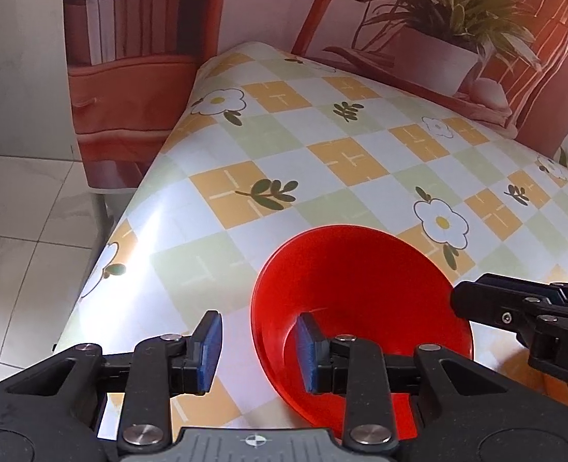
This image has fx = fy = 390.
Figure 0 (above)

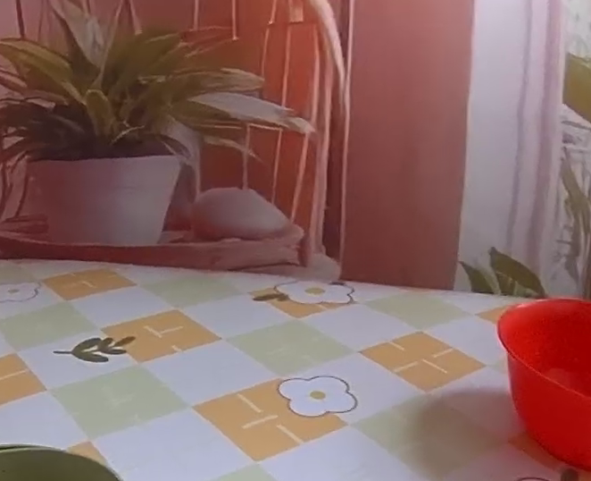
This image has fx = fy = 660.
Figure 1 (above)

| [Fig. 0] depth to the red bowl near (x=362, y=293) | 20.9 cm. |
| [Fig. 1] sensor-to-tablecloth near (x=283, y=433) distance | 31.2 cm. |
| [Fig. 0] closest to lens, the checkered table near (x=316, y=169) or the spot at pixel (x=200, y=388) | The spot at pixel (x=200, y=388). |
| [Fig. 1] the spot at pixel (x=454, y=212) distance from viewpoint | 62.6 cm. |
